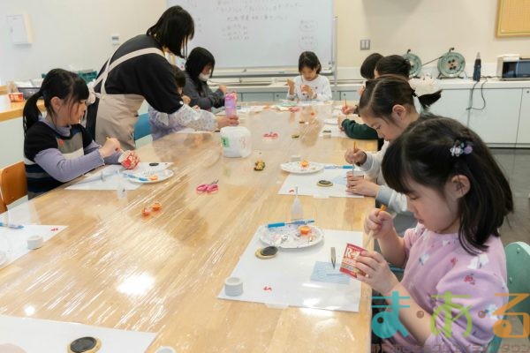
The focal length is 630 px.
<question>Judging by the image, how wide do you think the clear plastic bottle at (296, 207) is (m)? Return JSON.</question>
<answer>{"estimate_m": 0.03}</answer>
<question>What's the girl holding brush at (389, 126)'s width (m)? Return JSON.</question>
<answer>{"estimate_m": 0.31}</answer>
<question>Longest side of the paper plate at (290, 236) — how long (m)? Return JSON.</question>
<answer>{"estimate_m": 0.19}</answer>
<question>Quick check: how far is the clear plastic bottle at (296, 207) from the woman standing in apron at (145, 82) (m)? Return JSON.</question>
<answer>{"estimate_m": 1.27}</answer>
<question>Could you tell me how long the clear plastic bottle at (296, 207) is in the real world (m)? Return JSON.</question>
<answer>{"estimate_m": 0.10}</answer>
